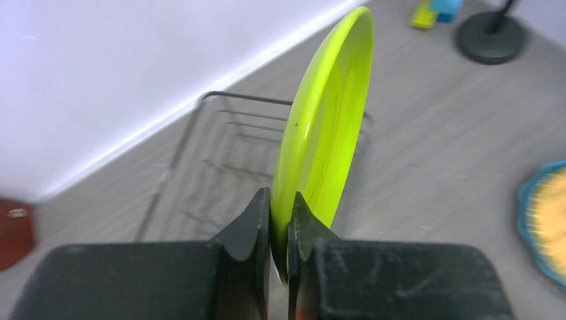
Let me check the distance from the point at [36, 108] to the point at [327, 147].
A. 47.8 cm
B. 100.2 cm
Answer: A. 47.8 cm
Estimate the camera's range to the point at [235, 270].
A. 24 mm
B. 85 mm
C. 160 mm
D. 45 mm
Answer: D. 45 mm
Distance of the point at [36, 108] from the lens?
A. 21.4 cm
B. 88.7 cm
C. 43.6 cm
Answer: C. 43.6 cm
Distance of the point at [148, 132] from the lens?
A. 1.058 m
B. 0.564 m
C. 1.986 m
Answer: B. 0.564 m
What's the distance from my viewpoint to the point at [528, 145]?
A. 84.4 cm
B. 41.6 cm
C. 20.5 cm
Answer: B. 41.6 cm
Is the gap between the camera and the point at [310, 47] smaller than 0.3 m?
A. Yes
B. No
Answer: B. No
